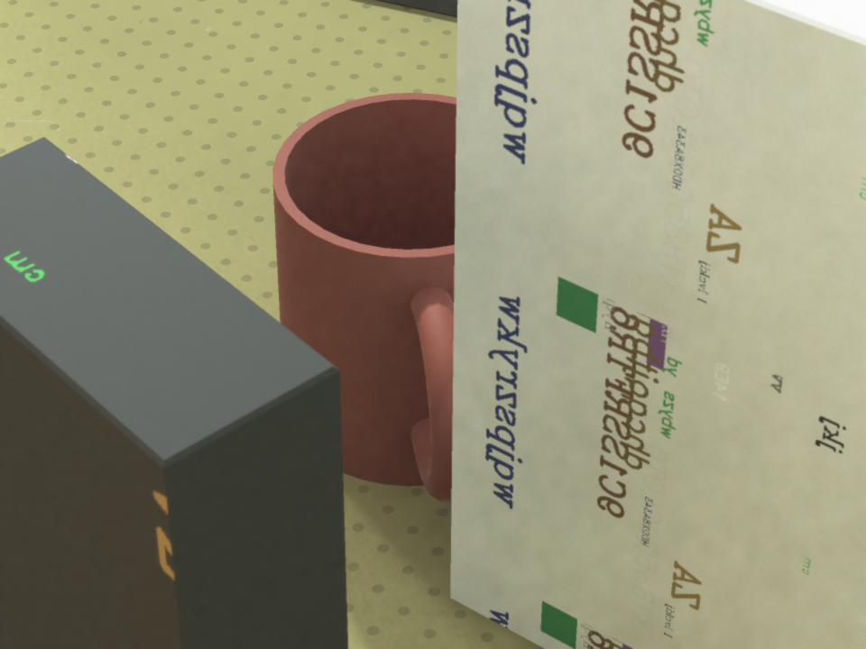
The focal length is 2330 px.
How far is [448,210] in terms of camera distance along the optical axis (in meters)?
0.625

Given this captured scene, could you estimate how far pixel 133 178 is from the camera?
703mm

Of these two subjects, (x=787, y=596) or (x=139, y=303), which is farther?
(x=787, y=596)

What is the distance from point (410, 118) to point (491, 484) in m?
0.116

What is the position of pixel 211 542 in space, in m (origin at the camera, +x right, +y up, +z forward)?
(-0.036, -0.035, 0.378)

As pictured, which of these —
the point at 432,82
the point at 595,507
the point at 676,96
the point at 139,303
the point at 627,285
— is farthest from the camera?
the point at 432,82

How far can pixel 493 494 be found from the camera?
1.768 ft

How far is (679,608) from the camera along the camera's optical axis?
52.0 cm

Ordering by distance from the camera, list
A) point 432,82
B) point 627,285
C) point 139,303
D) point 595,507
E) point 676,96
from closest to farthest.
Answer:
point 139,303, point 676,96, point 627,285, point 595,507, point 432,82

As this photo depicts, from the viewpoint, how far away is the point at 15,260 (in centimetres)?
39.8

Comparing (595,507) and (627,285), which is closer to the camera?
(627,285)

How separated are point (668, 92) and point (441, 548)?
182 millimetres

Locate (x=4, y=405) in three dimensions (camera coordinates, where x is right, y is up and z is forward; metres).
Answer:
(-0.074, -0.014, 0.401)

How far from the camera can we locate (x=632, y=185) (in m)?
0.458

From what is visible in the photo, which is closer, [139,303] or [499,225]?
[139,303]

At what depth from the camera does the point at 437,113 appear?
1.986 ft

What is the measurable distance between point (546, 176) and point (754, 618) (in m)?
0.111

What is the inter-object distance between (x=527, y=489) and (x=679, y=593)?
0.042 metres

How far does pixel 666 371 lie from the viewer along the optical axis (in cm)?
48.1

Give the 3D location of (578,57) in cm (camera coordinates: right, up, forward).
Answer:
(2.8, 5.2, 44.9)

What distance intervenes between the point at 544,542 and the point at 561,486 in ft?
0.067

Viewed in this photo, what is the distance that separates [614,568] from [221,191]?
0.731 feet

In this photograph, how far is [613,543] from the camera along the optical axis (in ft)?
1.712
